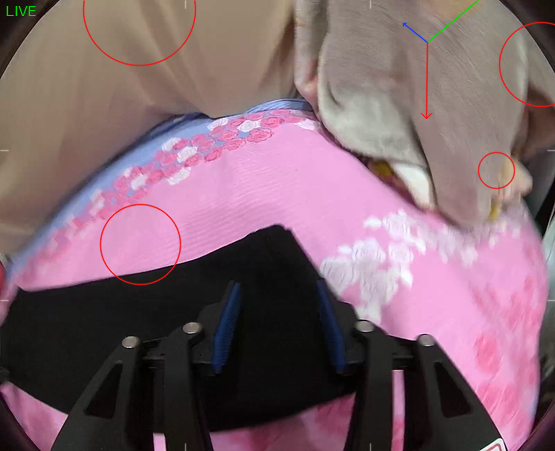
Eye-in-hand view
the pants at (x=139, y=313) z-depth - 0.13 m
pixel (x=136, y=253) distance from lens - 0.17 m
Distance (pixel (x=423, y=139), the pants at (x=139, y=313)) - 0.31 m
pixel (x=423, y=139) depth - 0.18 m
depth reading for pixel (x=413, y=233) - 0.15 m
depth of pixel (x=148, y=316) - 0.13 m
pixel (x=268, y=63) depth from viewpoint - 0.25 m
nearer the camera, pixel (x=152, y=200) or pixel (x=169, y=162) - pixel (x=152, y=200)
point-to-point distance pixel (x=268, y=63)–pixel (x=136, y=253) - 0.31 m
